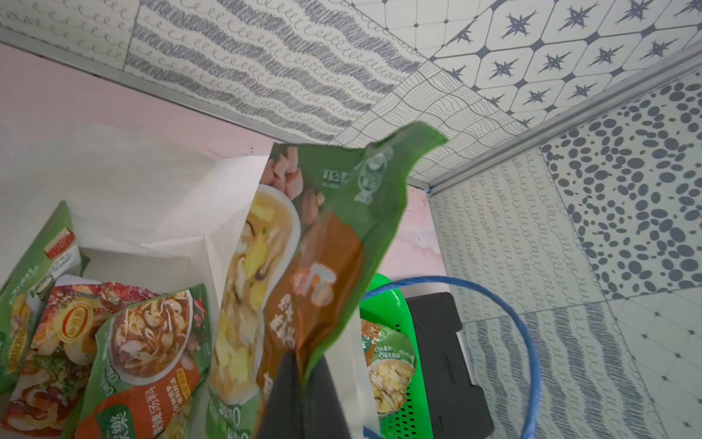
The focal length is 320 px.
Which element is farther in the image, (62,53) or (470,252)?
(470,252)

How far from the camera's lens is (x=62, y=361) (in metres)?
0.251

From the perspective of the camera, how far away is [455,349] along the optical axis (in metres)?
0.663

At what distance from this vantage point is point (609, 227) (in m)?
0.709

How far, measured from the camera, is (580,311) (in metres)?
0.726

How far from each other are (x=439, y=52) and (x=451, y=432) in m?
0.574

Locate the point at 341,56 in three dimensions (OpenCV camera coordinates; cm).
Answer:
(-1.7, -24.5, 50.3)

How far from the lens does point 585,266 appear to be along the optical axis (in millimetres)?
728

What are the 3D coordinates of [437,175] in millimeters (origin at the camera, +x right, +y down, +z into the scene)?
(232, -121, 950)

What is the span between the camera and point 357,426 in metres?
0.229

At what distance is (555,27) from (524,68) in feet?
0.260

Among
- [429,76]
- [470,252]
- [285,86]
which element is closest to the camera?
[285,86]

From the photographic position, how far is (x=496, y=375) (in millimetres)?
826

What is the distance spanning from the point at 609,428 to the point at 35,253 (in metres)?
0.878

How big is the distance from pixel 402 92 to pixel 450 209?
0.445 meters

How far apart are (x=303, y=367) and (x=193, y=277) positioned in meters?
0.341

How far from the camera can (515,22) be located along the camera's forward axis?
51.3cm

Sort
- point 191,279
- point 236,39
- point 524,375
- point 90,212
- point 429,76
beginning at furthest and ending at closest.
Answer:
point 524,375 → point 429,76 → point 236,39 → point 191,279 → point 90,212

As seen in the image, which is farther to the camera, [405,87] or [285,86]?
[405,87]

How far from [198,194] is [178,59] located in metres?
0.327

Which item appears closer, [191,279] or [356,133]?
[191,279]

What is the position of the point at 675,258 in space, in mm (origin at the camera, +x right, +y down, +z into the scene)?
(531, 55, 642)

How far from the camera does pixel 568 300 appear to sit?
29.27 inches
